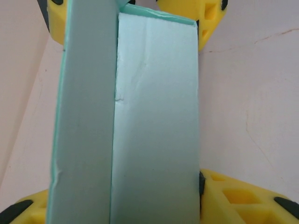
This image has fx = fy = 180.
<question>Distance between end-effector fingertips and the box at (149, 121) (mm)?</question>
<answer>About 34 mm</answer>
